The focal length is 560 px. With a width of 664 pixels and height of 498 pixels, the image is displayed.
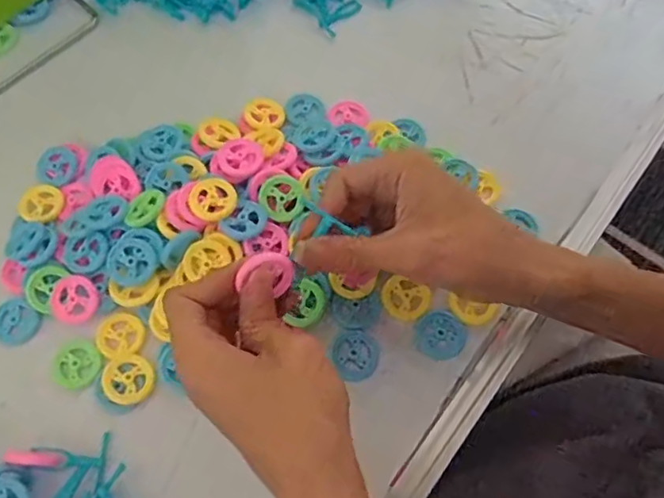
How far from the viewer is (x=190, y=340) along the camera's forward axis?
0.24 metres

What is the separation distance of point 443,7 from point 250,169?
232mm

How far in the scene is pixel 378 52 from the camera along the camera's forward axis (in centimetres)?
44.7

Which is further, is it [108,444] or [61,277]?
[61,277]

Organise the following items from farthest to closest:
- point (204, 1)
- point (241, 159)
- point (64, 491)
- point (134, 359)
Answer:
point (204, 1)
point (241, 159)
point (134, 359)
point (64, 491)

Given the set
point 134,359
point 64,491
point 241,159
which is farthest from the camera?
point 241,159

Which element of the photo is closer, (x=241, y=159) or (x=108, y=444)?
(x=108, y=444)

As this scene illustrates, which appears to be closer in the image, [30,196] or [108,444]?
[108,444]

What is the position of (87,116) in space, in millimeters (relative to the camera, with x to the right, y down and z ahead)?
(-207, -113, 463)

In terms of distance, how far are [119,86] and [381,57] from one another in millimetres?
221

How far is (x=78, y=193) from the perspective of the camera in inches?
15.07

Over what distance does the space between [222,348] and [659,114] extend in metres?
0.37

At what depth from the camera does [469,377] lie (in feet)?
1.13

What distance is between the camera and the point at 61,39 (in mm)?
445

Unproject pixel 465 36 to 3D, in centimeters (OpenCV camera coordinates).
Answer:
(10.4, -16.8, 45.3)

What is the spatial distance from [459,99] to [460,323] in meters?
0.18

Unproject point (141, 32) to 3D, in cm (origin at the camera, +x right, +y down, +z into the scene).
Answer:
(-15.6, -17.7, 45.2)

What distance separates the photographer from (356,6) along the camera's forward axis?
1.518 feet

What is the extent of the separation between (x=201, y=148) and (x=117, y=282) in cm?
11.0

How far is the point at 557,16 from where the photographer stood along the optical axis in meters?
0.47

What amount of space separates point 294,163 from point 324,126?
1.37 inches

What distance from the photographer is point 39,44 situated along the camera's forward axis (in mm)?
441

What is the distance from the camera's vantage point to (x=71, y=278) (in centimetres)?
34.4
